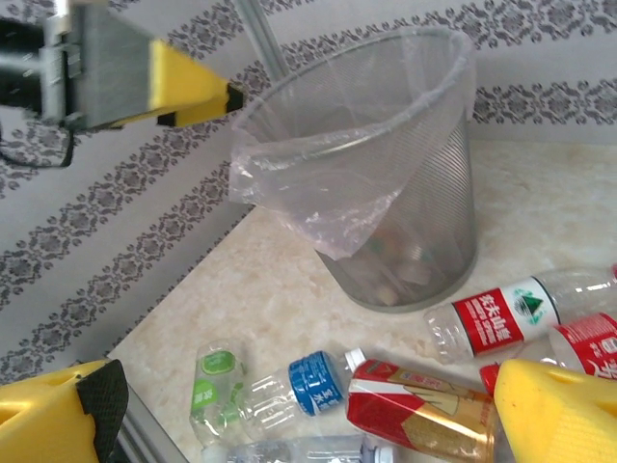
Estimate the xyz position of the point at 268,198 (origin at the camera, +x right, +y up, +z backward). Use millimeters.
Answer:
(-39, 36, -366)

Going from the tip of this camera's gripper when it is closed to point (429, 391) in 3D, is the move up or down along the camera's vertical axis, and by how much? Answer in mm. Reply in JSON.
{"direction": "down", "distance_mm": 111}

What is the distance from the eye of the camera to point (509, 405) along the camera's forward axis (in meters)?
0.088

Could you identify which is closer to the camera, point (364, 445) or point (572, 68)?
point (364, 445)

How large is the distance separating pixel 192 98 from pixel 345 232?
0.699 ft

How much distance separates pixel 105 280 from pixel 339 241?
555 mm

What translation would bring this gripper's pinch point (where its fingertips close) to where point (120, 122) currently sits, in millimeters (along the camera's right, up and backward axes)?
(-104, 98, -115)

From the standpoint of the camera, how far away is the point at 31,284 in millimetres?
646

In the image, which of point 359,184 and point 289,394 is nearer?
point 359,184

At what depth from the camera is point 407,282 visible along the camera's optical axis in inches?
18.41

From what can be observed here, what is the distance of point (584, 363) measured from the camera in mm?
332

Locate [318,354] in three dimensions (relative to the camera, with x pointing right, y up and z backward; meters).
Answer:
(0.012, -0.140, -0.446)

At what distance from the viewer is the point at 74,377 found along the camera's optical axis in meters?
0.080

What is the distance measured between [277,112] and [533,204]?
39.1 cm

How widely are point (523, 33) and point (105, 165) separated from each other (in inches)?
28.26

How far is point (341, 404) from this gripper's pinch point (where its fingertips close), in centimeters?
39.5

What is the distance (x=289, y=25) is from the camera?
0.800m

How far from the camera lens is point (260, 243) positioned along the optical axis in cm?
75.4

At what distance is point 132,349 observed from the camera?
681 mm

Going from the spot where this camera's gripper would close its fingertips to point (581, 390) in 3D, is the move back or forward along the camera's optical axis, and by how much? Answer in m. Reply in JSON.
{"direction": "back", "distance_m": 0.020}

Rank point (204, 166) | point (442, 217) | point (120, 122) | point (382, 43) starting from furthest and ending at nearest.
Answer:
1. point (204, 166)
2. point (382, 43)
3. point (442, 217)
4. point (120, 122)

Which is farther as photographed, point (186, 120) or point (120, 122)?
point (186, 120)

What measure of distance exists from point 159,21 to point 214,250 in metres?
0.450

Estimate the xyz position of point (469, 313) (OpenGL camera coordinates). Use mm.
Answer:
(172, -82, -402)

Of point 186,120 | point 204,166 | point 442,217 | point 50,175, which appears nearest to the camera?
point 186,120

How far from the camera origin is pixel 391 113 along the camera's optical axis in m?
0.538

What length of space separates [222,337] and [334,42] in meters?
0.604
